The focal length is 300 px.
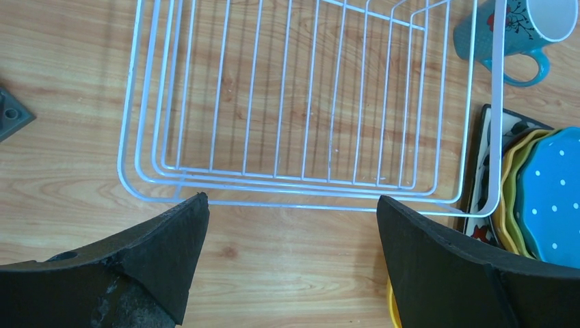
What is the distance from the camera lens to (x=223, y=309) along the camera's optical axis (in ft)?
0.983

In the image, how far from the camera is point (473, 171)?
15.07 inches

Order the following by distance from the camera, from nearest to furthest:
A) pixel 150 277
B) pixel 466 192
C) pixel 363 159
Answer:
pixel 150 277 → pixel 363 159 → pixel 466 192

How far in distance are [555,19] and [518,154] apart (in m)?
0.155

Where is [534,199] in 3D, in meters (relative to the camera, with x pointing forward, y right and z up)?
(0.357, 0.292, -0.040)

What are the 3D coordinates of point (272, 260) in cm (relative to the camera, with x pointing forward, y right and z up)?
(31.6, -2.4, -10.1)

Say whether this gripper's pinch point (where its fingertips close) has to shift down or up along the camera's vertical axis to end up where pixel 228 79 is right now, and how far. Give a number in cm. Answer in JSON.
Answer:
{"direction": "up", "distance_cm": 10.7}

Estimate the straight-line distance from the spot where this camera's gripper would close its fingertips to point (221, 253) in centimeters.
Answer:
18.1

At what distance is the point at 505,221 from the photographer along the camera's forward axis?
1.171ft

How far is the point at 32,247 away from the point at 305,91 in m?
0.292

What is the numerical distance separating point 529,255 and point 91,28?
0.522 meters

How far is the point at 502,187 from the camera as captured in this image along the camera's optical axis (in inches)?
14.18

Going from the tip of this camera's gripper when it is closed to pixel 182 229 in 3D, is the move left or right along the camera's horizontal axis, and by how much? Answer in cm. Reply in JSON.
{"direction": "left", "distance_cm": 4.2}

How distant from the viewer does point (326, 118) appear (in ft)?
1.108

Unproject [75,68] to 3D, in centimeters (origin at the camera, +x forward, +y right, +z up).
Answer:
(26.0, -19.5, 8.7)

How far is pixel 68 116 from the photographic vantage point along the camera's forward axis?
10.15 inches

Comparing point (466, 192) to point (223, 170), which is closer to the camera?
point (223, 170)

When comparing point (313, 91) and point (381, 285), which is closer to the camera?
point (313, 91)

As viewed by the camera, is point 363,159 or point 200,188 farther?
point 363,159

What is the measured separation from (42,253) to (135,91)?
16.3 cm

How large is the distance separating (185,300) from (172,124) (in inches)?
8.10

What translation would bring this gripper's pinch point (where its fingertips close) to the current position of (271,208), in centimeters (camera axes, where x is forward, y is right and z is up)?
(16.7, -2.4, -2.7)

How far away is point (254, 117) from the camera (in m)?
0.311

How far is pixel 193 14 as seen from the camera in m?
0.291

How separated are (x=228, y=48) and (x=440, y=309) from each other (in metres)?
0.293

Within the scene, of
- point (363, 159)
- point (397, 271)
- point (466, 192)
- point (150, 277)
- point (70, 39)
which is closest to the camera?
point (150, 277)

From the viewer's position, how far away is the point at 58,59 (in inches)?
10.05
